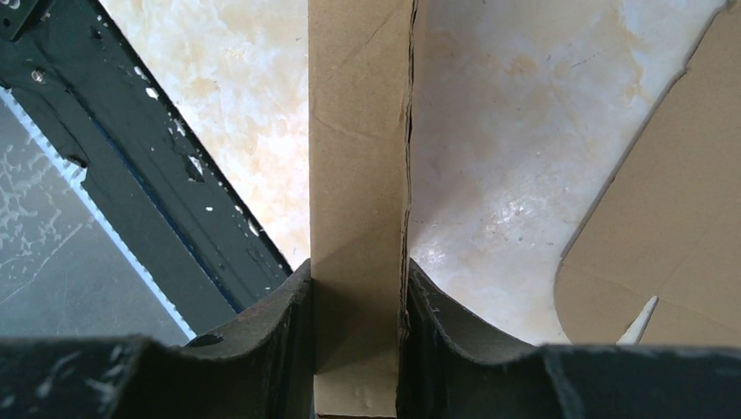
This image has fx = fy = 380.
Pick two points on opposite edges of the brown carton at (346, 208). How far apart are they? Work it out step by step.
Real span ~ 2.9 cm
Endpoints: (310, 208), (408, 208)
Apparent span = 408 - 310 = 98 px
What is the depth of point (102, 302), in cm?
35.3
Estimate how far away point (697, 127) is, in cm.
19.9
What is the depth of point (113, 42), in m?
0.277
